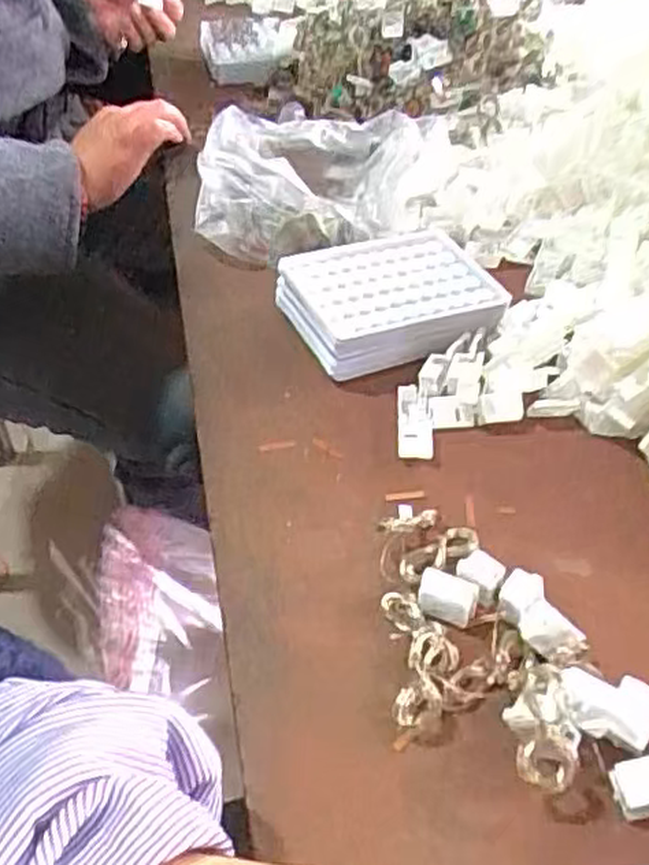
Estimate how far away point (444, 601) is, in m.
0.371
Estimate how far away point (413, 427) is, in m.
0.472
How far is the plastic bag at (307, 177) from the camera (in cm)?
62.3
